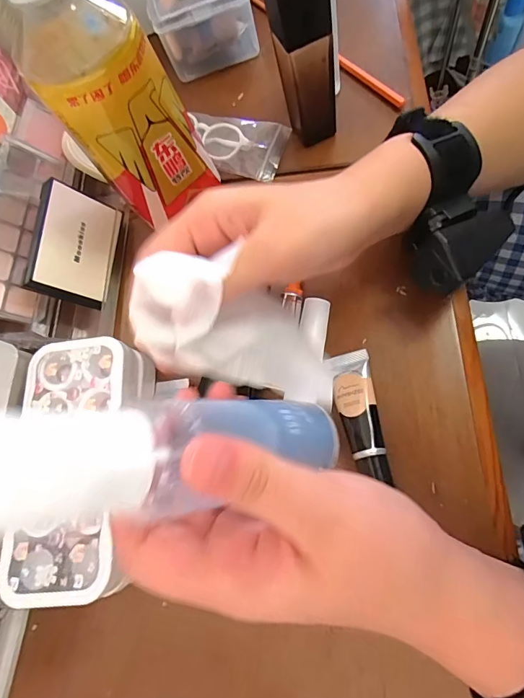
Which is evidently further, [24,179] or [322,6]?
[24,179]

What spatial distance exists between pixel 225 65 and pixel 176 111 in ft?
0.568

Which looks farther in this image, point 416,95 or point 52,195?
point 416,95

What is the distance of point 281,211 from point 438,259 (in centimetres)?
9.6

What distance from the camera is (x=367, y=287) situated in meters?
0.281

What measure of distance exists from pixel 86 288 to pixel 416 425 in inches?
9.10

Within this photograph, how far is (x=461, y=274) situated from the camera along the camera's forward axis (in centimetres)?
21.9

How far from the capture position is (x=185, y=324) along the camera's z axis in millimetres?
195

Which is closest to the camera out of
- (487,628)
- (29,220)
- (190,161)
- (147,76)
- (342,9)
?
(487,628)

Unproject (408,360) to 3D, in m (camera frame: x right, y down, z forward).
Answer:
(0.091, 0.004, 0.266)

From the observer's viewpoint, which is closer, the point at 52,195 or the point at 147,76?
the point at 147,76

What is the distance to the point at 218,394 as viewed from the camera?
19.1 cm

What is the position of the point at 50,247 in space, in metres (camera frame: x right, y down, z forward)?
(-0.140, -0.070, 0.277)

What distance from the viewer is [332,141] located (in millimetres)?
316

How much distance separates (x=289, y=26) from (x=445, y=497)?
284mm

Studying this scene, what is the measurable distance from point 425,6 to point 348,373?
75.6 centimetres

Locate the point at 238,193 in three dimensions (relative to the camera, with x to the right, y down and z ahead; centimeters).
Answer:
(-1.1, -7.5, 19.3)

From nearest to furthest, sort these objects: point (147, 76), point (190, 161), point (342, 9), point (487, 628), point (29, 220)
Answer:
point (487, 628) < point (147, 76) < point (190, 161) < point (29, 220) < point (342, 9)

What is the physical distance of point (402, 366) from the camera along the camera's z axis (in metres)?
0.265

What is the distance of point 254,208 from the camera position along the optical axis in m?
0.187

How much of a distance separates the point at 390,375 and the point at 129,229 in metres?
0.232

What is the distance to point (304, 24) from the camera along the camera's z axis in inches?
8.90

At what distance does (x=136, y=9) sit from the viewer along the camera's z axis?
0.365 meters
